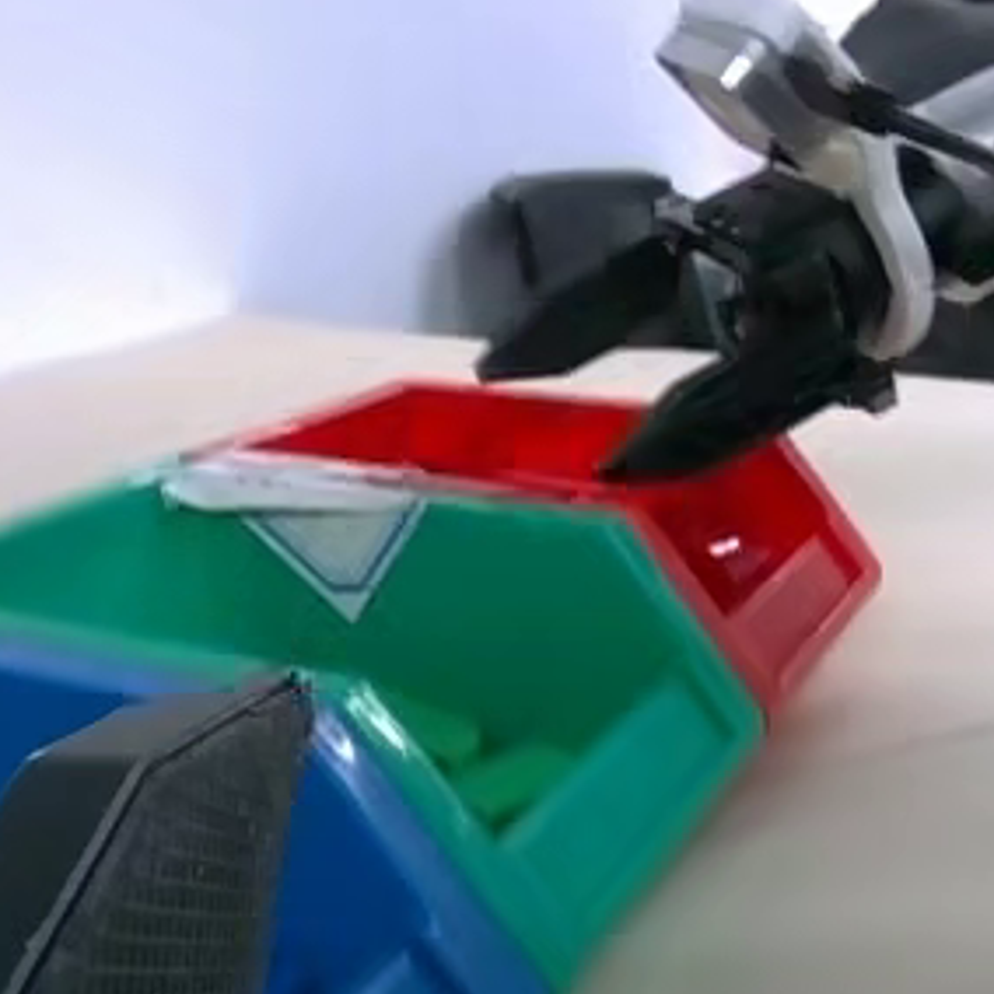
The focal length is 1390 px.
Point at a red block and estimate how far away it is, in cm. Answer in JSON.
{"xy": [757, 547], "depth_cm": 43.8}
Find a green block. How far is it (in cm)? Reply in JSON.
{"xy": [561, 722], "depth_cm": 36.2}
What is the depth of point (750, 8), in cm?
33.8
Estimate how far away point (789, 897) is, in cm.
32.1
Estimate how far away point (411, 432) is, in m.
0.447
